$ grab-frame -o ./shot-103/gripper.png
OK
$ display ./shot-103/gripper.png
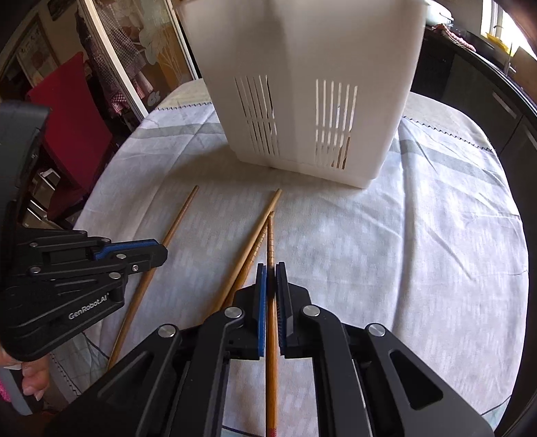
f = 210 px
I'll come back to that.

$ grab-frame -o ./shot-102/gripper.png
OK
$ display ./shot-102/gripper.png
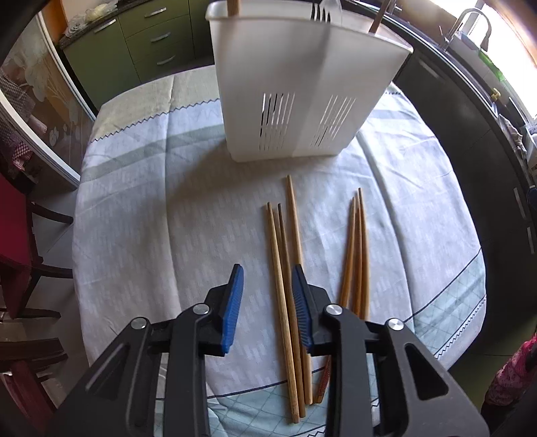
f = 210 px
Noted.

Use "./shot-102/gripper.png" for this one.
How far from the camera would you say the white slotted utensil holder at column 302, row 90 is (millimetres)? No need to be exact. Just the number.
128

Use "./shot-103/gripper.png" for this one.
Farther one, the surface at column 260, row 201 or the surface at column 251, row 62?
surface at column 260, row 201

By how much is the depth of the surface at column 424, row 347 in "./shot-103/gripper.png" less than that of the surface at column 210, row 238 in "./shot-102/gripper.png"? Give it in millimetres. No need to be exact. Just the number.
91

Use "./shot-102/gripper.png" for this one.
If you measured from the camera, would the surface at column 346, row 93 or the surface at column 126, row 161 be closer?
surface at column 346, row 93

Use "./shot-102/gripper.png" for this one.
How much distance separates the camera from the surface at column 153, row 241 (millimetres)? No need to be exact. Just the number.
186

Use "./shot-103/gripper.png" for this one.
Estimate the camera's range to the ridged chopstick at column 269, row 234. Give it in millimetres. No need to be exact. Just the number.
158

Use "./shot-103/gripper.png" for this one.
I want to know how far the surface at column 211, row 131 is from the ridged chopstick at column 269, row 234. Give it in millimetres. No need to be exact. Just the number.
160

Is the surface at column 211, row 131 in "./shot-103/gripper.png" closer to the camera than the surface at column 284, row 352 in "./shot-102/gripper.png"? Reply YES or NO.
NO

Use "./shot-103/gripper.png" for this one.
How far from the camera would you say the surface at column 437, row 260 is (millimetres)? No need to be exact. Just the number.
130

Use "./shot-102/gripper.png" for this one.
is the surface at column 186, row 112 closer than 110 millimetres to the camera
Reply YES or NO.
NO

